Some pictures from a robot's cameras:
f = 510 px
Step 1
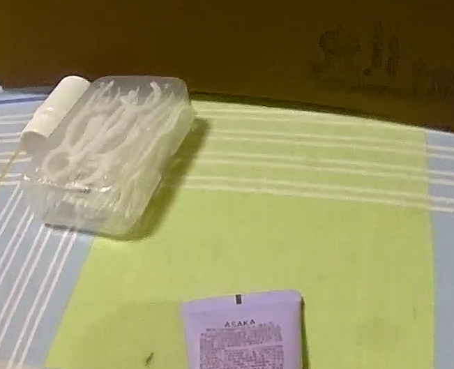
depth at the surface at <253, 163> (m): 0.253
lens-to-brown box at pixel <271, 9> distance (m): 0.236
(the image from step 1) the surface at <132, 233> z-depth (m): 0.231
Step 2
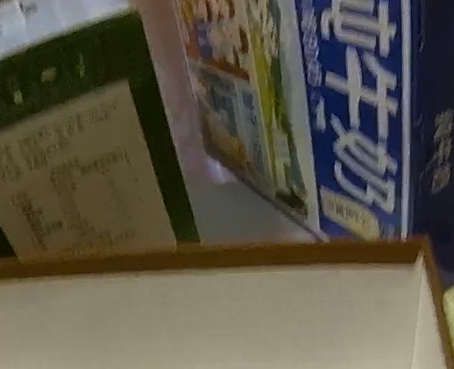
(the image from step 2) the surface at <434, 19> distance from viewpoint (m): 0.220
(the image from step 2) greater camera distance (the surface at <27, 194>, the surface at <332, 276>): surface at <27, 194>
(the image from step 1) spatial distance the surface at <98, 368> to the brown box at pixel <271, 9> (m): 0.174
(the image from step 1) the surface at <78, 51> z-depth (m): 0.290
